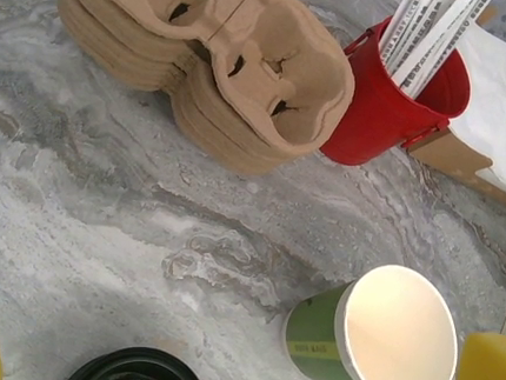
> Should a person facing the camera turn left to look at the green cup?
Yes.
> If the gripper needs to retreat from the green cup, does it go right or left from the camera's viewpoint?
Left.
